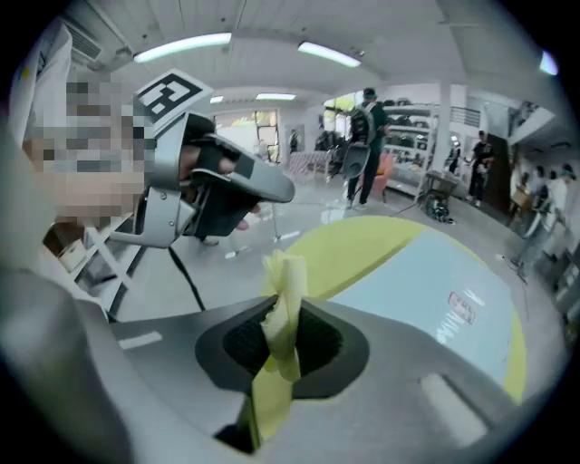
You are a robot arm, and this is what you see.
How far into the scene is point x=359, y=212, counting from the camera?
(A) 1.9 meters (B) 1.1 meters
Answer:
A
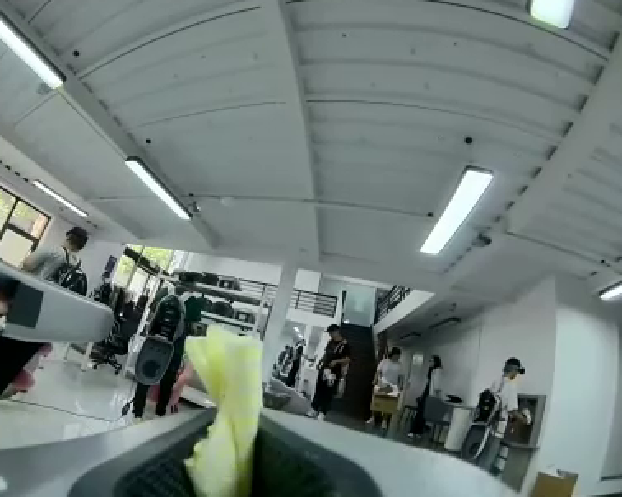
How far into the scene is point x=265, y=125, counting from the camera?
(A) 1.1 meters (B) 2.1 meters (C) 0.6 meters
Answer:
B
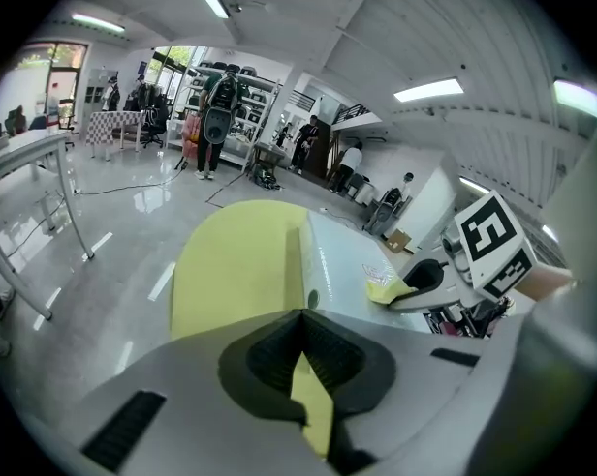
How far into the scene is the cloth at x=384, y=290, counting from the camera?
(A) 0.1 meters (B) 0.2 meters
Answer:
B
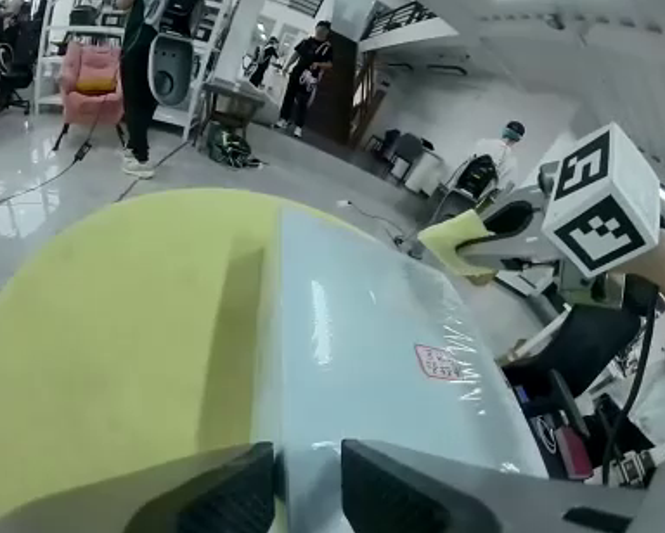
How far into the scene is point x=347, y=194, counting from the camera?
(A) 5.3 meters (B) 3.3 meters
Answer:
B
